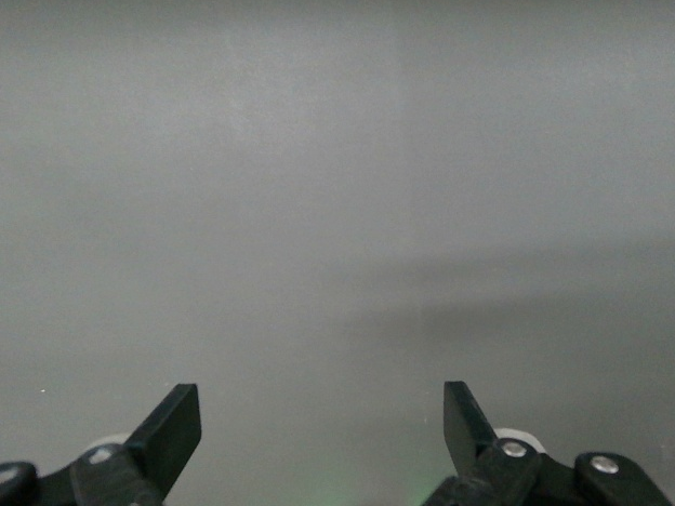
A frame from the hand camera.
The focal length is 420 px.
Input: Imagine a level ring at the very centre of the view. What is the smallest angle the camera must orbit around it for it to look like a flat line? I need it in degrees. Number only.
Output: 77
